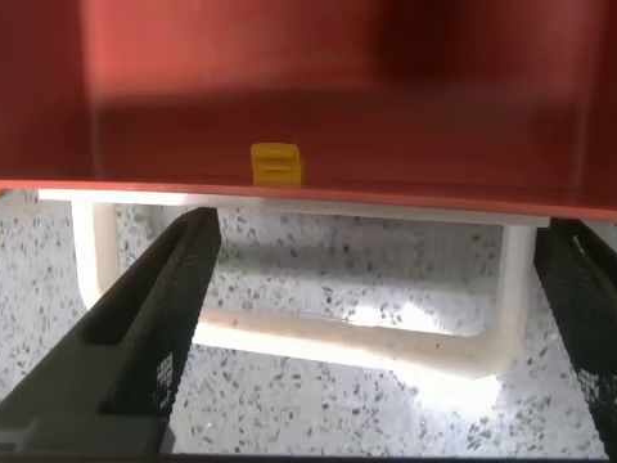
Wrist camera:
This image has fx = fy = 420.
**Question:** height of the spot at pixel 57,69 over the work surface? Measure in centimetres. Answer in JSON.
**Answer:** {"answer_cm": 3.3}

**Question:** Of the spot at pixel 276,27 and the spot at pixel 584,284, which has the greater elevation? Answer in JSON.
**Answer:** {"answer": "spot at pixel 584,284"}

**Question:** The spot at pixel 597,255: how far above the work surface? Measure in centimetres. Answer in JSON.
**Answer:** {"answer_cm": 5.8}

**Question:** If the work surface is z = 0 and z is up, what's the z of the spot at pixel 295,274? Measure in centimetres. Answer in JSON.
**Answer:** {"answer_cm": 0.0}

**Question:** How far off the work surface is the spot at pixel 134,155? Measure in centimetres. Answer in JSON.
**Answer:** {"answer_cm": 1.8}

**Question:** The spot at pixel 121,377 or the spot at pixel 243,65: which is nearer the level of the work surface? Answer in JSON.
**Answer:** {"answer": "spot at pixel 243,65"}

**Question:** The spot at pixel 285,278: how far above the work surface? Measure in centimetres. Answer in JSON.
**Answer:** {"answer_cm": 0.0}

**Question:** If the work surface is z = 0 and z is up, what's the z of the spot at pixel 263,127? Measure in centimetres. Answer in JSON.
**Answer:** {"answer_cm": 1.5}

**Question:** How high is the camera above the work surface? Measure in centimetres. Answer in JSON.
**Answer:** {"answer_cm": 16.3}

